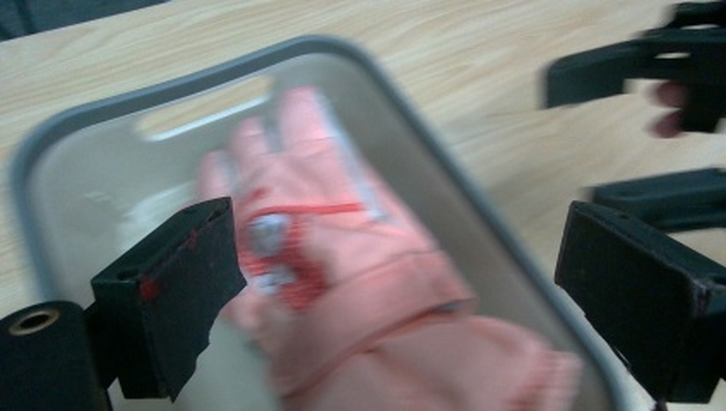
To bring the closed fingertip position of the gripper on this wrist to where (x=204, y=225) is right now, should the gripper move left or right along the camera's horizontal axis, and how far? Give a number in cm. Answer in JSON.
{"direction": "left", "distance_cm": 4.5}

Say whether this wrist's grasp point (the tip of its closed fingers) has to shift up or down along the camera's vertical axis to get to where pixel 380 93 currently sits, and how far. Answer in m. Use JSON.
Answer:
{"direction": "up", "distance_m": 0.076}

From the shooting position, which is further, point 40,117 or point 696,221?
point 40,117

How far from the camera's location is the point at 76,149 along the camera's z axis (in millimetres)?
193

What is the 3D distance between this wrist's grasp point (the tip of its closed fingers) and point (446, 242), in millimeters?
117

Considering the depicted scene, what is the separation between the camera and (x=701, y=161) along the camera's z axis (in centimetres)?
35.0

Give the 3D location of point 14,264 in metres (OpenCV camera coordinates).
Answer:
(-0.216, 0.036, 0.229)

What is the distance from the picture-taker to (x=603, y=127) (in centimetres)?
35.3

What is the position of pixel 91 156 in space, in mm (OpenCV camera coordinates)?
(-149, -27, 202)

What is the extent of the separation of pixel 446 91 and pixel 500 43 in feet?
0.331

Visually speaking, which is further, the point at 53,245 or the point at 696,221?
the point at 53,245

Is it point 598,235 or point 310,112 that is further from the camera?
point 310,112

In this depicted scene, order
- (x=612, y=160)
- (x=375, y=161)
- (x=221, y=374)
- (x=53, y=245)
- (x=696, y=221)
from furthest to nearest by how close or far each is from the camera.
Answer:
(x=612, y=160)
(x=375, y=161)
(x=221, y=374)
(x=53, y=245)
(x=696, y=221)

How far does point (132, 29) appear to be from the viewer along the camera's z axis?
1.078ft

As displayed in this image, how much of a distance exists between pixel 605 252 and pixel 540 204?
0.795 feet

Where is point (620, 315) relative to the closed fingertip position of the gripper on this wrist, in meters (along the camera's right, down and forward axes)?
(0.044, 0.016, -0.036)

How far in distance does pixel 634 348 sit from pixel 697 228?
7.8cm

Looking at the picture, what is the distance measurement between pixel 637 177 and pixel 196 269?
381mm

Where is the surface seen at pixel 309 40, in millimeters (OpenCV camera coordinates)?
(-33, -101, 226)

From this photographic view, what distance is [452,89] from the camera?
0.348 metres

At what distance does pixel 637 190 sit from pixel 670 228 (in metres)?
0.020

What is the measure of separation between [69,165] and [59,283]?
0.230 ft

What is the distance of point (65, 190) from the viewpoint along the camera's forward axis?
0.192 m

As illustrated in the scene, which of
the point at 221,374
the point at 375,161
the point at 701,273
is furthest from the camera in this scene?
the point at 375,161

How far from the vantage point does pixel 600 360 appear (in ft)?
0.536

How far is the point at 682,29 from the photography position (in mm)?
160

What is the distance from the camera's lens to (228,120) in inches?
9.54
